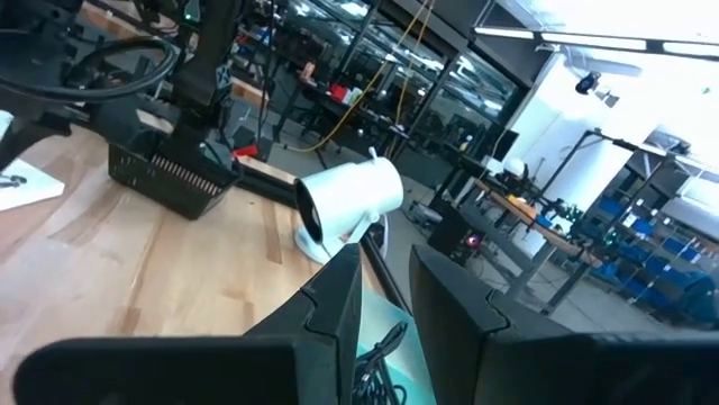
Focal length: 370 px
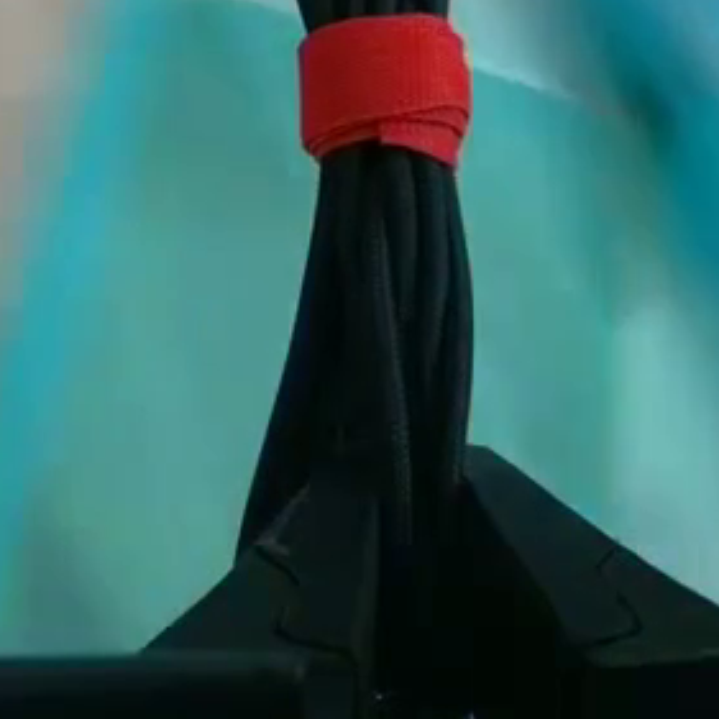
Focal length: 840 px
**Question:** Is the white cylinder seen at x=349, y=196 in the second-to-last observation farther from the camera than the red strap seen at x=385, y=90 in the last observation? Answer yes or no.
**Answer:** Yes.

